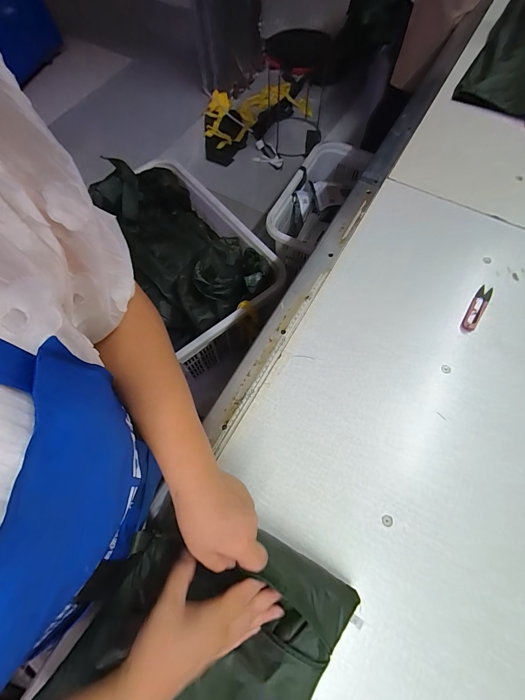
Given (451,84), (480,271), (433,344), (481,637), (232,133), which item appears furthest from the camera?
(232,133)

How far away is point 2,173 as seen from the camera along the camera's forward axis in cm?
16.1

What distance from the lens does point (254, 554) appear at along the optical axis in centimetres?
31.2

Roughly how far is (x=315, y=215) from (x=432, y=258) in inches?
33.49

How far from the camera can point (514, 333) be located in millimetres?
535

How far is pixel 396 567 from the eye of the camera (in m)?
0.393

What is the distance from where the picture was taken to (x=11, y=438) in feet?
0.503

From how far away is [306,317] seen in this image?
0.537 m

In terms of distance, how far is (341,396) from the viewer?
0.481 metres

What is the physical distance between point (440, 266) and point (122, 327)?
568 millimetres

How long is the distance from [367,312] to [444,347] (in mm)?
137

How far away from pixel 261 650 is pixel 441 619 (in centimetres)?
21.8

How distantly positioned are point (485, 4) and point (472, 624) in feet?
6.206

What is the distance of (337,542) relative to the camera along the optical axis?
404mm

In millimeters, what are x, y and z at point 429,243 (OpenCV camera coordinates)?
(324, -206, 601)

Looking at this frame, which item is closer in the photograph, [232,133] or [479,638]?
[479,638]

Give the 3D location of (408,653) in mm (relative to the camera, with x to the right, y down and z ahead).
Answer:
(169, 352, 360)

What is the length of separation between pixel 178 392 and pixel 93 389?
0.102m

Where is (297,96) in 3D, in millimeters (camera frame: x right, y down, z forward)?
(253, -1817, 2227)

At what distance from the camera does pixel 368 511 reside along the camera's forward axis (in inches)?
16.51

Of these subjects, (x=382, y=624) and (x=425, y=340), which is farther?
(x=425, y=340)

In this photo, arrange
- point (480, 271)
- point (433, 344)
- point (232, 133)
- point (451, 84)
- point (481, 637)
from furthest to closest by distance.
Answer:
1. point (232, 133)
2. point (451, 84)
3. point (480, 271)
4. point (433, 344)
5. point (481, 637)
